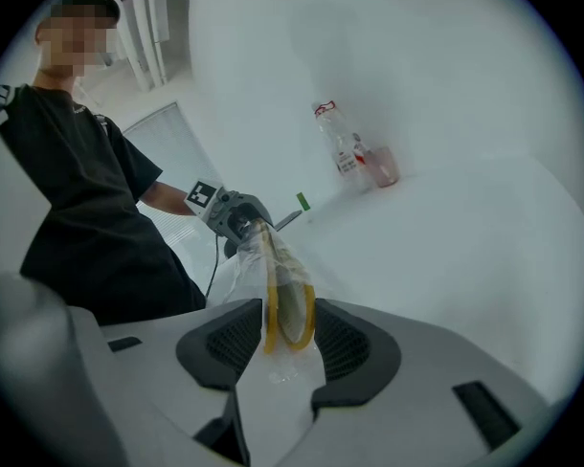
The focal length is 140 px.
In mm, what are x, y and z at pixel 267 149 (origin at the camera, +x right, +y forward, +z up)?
(-131, 706, 452)

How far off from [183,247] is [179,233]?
13.7cm

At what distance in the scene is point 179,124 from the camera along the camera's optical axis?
0.992 metres

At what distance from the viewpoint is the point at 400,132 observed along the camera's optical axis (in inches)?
10.19

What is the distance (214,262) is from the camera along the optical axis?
1.271m

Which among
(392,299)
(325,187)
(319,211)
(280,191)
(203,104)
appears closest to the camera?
(392,299)

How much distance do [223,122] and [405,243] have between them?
1.297 metres

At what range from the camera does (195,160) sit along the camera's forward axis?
3.661ft

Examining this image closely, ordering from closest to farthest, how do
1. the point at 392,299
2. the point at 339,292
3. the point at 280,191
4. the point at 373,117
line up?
the point at 392,299 < the point at 339,292 < the point at 373,117 < the point at 280,191

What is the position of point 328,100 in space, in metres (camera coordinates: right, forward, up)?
(0.113, 0.334, 0.402)

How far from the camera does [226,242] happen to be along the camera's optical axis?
125.5 centimetres

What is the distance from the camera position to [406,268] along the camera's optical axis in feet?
0.414

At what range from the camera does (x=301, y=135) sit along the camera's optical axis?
1.690 feet

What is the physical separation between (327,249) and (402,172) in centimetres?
31.4

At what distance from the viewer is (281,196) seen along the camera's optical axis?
0.879 meters

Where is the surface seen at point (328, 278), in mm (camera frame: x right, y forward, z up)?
(48, 183, -60)

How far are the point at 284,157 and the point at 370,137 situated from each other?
1.378 ft

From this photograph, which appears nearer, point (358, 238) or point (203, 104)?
point (358, 238)

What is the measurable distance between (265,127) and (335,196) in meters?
0.496

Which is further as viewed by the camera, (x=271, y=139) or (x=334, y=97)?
(x=271, y=139)

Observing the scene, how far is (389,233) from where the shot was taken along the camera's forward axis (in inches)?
7.42

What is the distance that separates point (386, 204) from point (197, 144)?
5.220 feet

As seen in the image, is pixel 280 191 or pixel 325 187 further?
pixel 280 191
